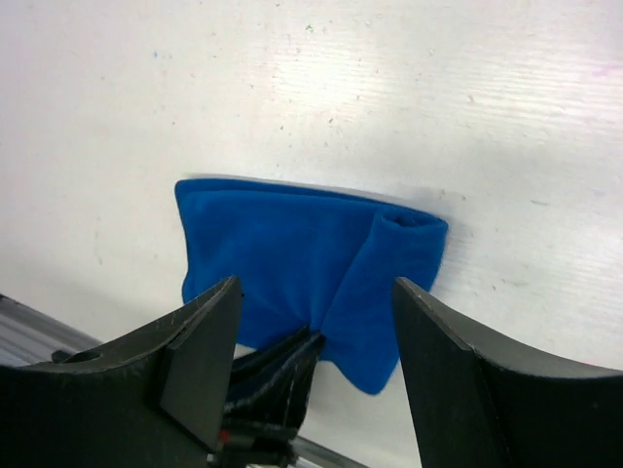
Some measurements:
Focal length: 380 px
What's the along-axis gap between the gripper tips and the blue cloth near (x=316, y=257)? Approximately 10.3 centimeters.
